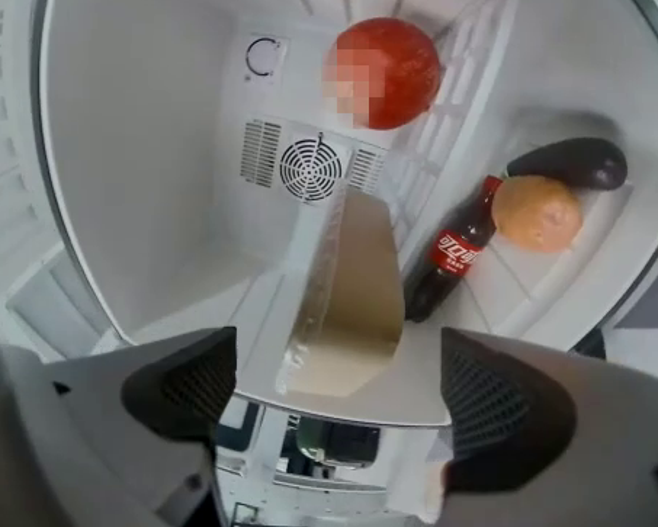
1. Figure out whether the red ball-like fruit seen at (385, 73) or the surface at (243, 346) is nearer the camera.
red ball-like fruit seen at (385, 73)
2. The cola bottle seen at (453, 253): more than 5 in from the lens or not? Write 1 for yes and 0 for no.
1
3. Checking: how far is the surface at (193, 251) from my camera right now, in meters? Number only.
0.306
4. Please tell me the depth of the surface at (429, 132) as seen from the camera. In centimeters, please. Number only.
12.6
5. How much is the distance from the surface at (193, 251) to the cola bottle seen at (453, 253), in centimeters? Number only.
36.7
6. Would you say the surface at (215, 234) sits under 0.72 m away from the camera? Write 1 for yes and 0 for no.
1
